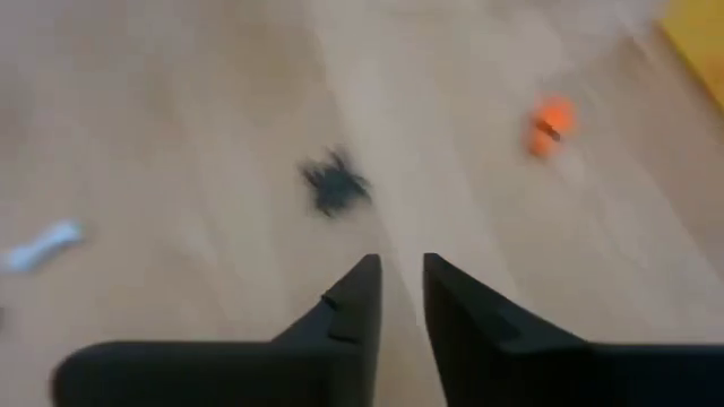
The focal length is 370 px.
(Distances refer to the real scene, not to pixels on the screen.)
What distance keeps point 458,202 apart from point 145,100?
0.16m

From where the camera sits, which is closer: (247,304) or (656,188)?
(247,304)

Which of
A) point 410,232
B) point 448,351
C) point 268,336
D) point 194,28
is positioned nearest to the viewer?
point 448,351

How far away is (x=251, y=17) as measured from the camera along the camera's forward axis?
0.20 m

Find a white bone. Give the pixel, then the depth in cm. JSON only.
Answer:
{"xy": [42, 245], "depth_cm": 15.4}

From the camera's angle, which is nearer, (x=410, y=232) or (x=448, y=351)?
(x=448, y=351)

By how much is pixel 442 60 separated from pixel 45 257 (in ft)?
0.70

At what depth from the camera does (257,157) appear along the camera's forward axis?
17.3 centimetres

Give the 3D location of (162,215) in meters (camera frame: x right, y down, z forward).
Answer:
(-0.091, 0.005, 0.165)

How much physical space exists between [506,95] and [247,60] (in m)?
0.14

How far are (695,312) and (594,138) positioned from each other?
9.7cm

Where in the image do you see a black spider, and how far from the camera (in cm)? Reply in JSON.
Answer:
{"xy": [335, 180], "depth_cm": 16.8}

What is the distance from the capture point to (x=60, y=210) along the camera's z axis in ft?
0.53

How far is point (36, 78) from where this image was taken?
179 millimetres

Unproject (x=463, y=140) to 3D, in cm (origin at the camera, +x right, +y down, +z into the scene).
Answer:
(5.0, -3.2, 18.5)

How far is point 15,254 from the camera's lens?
153 millimetres

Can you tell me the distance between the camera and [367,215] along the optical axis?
0.17 m

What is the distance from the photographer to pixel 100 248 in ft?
0.53

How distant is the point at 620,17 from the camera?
228mm
